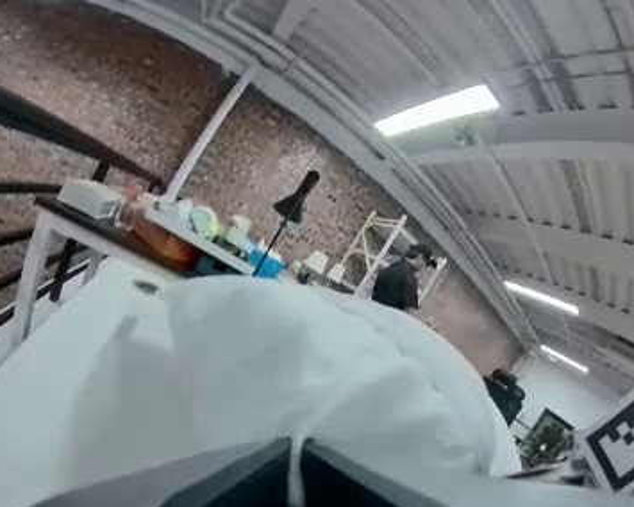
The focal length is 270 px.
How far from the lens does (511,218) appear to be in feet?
11.092

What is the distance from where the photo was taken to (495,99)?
1429mm

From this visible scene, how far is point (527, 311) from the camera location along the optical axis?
4894mm

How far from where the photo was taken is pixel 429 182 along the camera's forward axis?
127.58 inches

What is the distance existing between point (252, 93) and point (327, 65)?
2.839ft

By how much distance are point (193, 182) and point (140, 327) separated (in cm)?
274.7

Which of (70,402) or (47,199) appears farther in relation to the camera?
(47,199)

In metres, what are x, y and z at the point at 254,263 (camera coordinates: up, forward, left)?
(-0.039, 1.186, 0.276)

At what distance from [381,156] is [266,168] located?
149.6cm

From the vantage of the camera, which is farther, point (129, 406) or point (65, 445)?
point (129, 406)

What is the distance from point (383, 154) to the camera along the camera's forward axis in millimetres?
3255

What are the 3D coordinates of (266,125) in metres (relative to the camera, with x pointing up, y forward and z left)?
(1.433, 2.930, 0.525)

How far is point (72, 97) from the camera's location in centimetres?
204.5

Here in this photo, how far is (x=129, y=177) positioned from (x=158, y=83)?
104.8 centimetres

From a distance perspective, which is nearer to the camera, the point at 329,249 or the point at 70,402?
the point at 70,402

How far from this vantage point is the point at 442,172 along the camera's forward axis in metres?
3.530

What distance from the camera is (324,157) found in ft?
10.640

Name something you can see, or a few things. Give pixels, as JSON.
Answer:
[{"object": "pillowcase", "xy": [295, 377]}]
